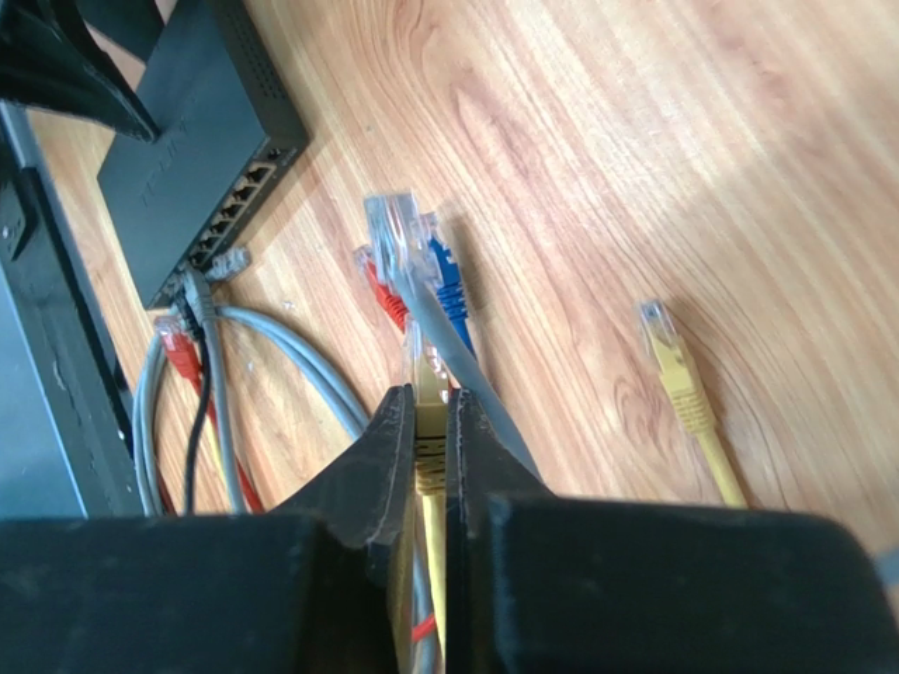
Which way should the yellow plug located at (667, 350) slide to get farther from the centre of the photo, left or right?
[A] right [B] left
A
If the camera image were accidentally flipped horizontally once, which side of the gripper would the yellow plug located at (667, 350) be on, left or right?
[A] right [B] left
B
